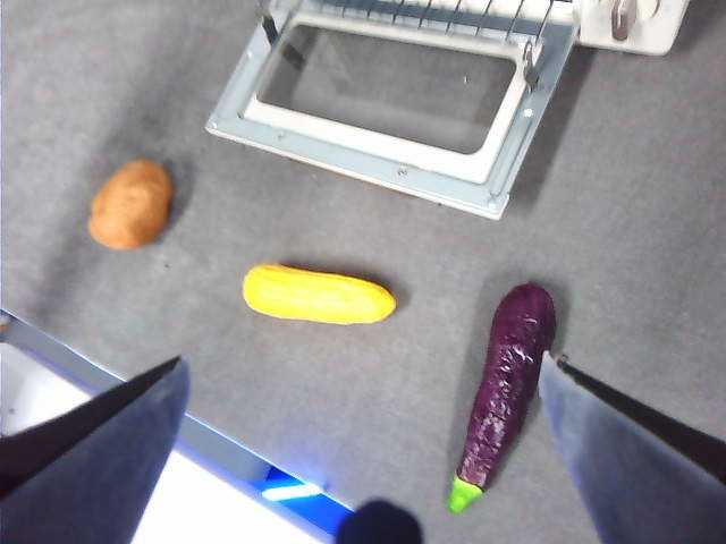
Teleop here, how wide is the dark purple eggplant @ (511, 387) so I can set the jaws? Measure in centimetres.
3.7 cm
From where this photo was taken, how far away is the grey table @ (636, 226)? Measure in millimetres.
Looks like 382 mm.
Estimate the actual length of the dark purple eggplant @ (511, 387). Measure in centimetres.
Around 15.0 cm, longest side.
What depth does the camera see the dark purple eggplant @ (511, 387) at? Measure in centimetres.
I'd say 35.4 cm.
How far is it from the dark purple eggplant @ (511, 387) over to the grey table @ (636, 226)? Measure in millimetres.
Straight line: 155 mm.
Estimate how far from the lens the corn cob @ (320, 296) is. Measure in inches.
Roughly 16.2 in.
